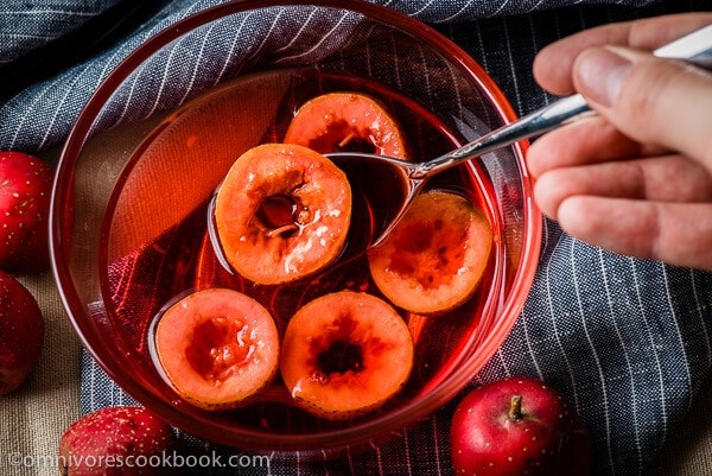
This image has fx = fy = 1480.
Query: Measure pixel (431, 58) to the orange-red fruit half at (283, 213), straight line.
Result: ~5.1 cm.
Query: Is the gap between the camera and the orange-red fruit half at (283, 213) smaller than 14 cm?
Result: No.
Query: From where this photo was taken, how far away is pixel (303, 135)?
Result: ~35.1 cm.
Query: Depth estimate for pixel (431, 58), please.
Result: ~34.9 cm.
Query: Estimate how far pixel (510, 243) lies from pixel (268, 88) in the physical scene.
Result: ~7.0 cm.
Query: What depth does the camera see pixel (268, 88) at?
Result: ~36.0 cm.
